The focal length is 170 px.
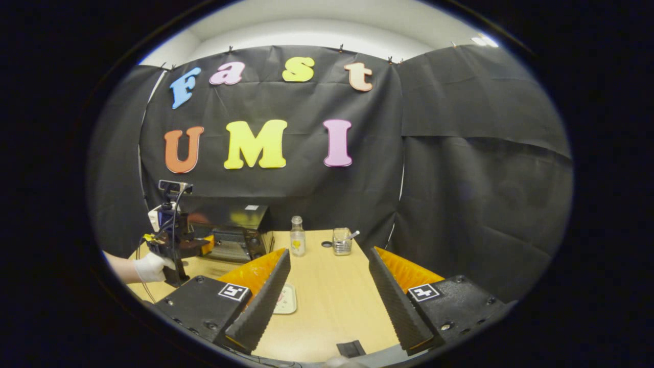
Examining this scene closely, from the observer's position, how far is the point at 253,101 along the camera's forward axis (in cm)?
73.3

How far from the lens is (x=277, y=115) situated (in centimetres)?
79.0

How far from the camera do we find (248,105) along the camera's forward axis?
0.732 meters

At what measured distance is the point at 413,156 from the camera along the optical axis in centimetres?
91.1

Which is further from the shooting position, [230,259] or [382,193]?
[382,193]

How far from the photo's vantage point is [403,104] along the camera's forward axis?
90.7 cm

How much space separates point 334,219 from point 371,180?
350mm

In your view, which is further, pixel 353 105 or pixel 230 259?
pixel 353 105

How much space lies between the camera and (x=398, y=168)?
1.004 meters

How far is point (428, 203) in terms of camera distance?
2.626 ft

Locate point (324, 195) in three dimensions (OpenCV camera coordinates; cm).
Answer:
(-1.9, 4.7, 93.7)

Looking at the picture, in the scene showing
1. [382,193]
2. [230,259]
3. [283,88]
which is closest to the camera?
[230,259]

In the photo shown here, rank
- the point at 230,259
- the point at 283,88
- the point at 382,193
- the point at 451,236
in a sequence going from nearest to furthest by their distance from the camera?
1. the point at 230,259
2. the point at 451,236
3. the point at 283,88
4. the point at 382,193

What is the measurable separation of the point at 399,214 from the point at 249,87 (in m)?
1.367

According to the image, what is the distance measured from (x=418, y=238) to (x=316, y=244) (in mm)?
640

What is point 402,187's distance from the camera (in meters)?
1.028

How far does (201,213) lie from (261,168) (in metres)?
0.430

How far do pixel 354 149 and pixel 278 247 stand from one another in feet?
2.351

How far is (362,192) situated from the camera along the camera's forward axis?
98.4cm

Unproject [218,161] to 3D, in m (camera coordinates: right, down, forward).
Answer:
(-0.594, -0.164, 0.728)

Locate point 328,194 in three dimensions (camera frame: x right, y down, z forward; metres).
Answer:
(0.004, 0.040, 0.942)

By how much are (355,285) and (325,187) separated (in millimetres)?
618

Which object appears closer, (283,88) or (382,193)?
(283,88)
